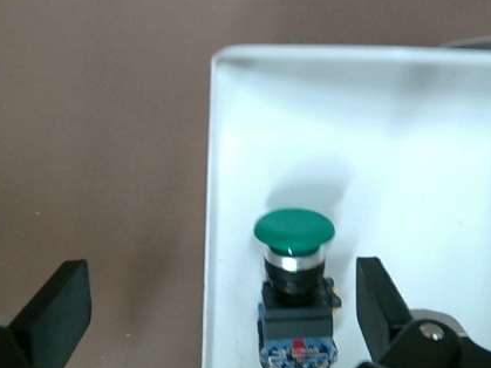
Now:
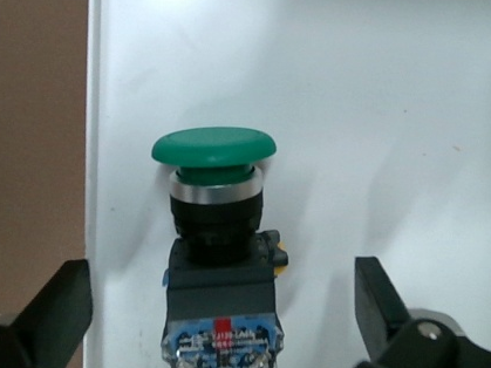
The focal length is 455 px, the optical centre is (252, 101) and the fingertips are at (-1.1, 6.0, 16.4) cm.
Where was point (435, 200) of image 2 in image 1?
[443, 257]
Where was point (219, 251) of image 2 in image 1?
[296, 297]
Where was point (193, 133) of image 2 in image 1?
[280, 218]
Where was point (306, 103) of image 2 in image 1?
[353, 190]
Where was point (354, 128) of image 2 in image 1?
[387, 207]
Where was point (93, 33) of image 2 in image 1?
[211, 146]
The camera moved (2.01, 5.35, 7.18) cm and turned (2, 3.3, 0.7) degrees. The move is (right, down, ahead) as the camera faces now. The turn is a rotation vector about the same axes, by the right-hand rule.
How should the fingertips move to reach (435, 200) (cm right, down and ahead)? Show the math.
Match in image 1: (443, 257)
Lens distortion: small
Corrected for the turn = (443, 257) rotated by (-2, -3.3, -0.7) degrees = (417, 269)
Parallax in y = 269 − 200 = 69 px
Pixels from centre = 269 − 101 = 168 px
Depth = (focal length × move down − pixels from centre × move ahead) ÷ parallax = (455 × 5.35 − 168 × 7.18) ÷ 69 = (2434.25 − 1206.24) ÷ 69 = 1228.01 ÷ 69 = 17.8 cm
Right of the camera = (x − centre x) × depth ÷ focal length = (435 − 252) × 17.8 ÷ 455 = 7.2 cm
Down from the camera = (y − centre y) × depth ÷ focal length = (200 − 101) × 17.8 ÷ 455 = 3.9 cm
Offset = (right, down, depth) − fingertips = (7.2, 3.9, 17.8) − (-1.1, 6.0, 16.4) = (8.3, -2.1, 1.4) cm
Would closing now pinch that exact spot? no
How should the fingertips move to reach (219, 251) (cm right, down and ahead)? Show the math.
Match in image 1: (296, 297)
Lens distortion: small
Corrected for the turn = (296, 297) rotated by (-2, -3.3, -0.7) degrees = (273, 315)
Parallax in y = 315 − 251 = 64 px
Pixels from centre = 315 − 101 = 214 px
Depth = (focal length × move down − pixels from centre × move ahead) ÷ parallax = (455 × 5.35 − 214 × 7.18) ÷ 64 = (2434.25 − 1536.52) ÷ 64 = 897.73 ÷ 64 = 14.0 cm
Right of the camera = (x − centre x) × depth ÷ focal length = (219 − 252) × 14.0 ÷ 455 = -1.0 cm
Down from the camera = (y − centre y) × depth ÷ focal length = (251 − 101) × 14.0 ÷ 455 = 4.6 cm
Offset = (right, down, depth) − fingertips = (-1.0, 4.6, 14.0) − (-1.1, 6.0, 16.4) = (0.1, -1.4, -2.4) cm
Would closing now pinch that exact spot? maybe
